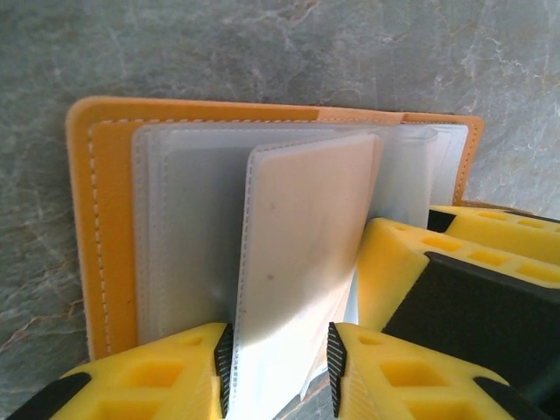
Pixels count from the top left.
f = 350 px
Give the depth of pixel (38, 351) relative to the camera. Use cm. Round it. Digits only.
8
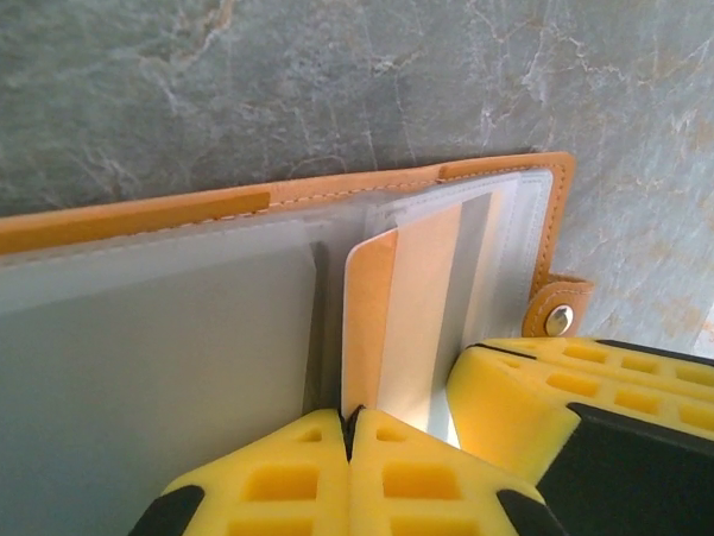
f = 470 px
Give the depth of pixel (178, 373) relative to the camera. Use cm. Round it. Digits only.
7
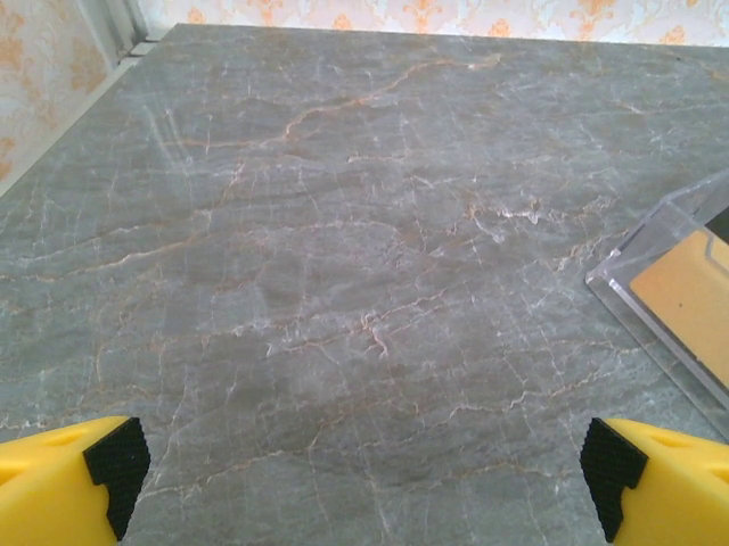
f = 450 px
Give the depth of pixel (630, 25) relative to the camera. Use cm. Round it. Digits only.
37
